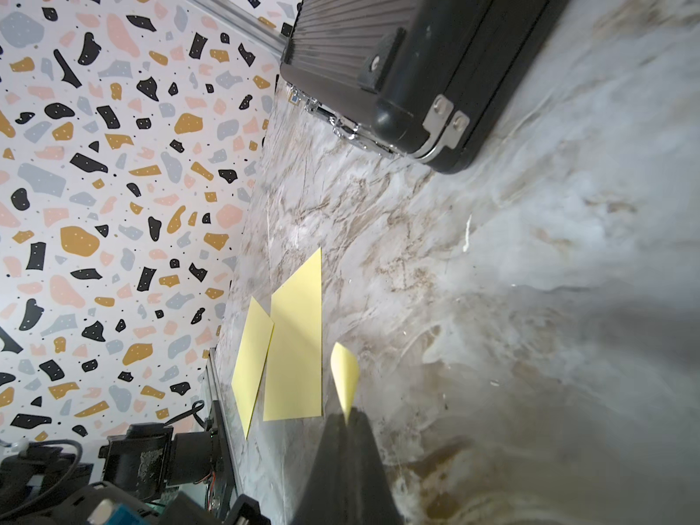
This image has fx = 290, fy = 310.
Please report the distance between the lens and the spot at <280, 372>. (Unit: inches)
12.8in

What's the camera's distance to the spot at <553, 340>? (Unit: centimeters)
11.0cm

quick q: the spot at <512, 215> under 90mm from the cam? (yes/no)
no

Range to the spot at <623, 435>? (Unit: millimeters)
90mm

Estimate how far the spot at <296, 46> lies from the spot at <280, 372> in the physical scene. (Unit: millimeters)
324mm

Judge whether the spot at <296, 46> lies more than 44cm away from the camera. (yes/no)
no

